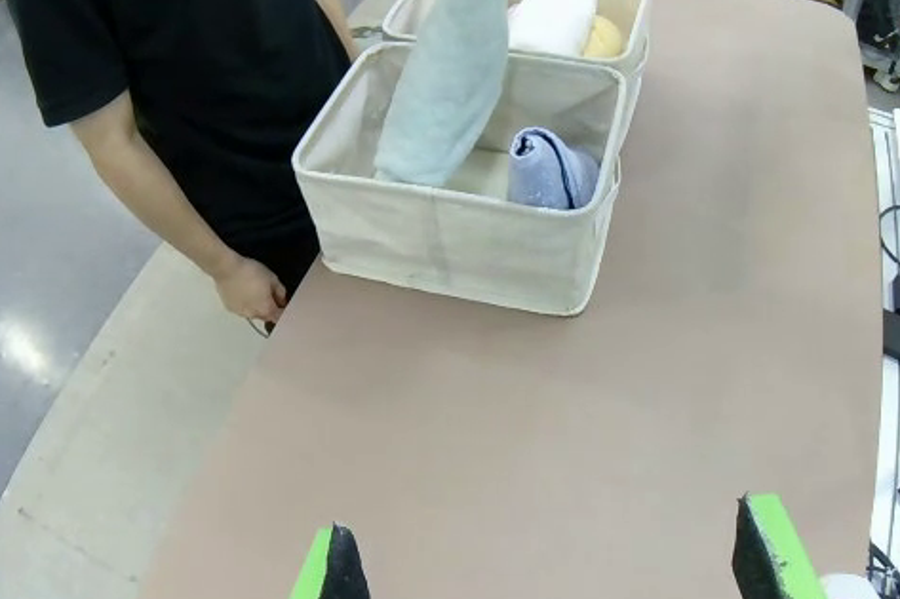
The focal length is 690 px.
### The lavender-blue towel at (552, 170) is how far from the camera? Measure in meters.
approximately 0.547m

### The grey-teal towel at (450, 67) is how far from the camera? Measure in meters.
approximately 0.553m

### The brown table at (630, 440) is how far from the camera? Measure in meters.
approximately 0.591m

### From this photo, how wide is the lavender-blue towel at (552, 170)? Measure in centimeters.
approximately 6.1cm

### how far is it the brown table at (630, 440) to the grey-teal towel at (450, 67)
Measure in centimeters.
approximately 35.6cm

